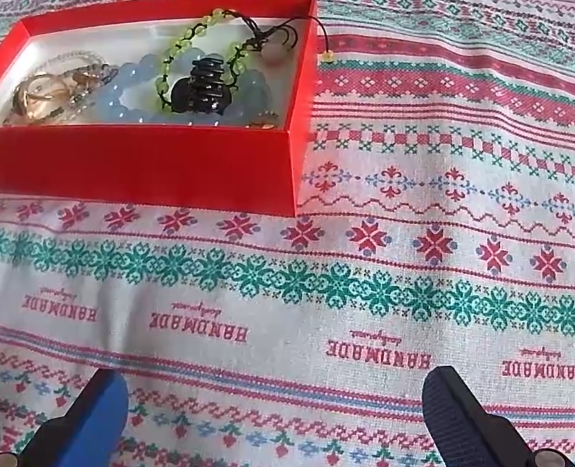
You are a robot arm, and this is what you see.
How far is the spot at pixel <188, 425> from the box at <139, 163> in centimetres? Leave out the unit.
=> 10.7
